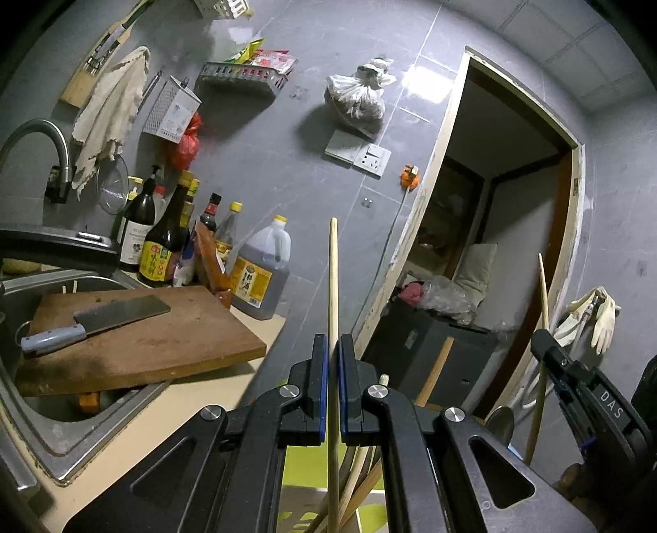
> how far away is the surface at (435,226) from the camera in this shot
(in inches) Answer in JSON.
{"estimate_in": 76.9}
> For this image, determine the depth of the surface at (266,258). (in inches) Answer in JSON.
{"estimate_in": 23.1}
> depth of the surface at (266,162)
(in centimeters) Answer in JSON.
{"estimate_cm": 64.3}
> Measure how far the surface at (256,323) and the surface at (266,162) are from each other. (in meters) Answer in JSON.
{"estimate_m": 0.436}
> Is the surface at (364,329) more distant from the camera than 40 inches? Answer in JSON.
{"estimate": false}
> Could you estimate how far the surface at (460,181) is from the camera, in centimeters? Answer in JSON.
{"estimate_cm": 188.3}
